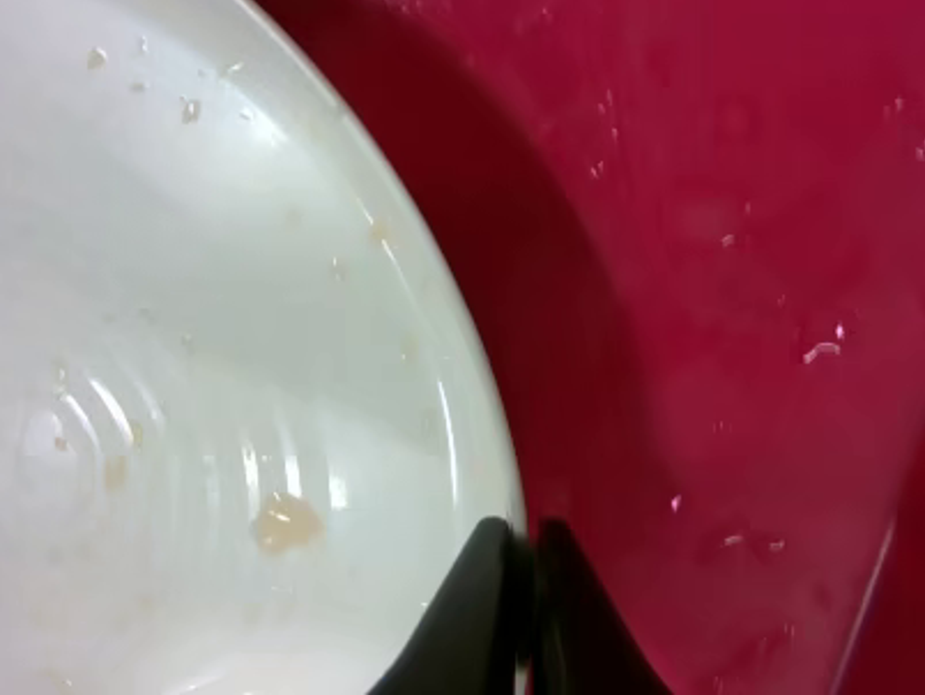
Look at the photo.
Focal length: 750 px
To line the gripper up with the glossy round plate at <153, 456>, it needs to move 5.7 centimeters left.
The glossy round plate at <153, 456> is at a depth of 11.4 centimeters.
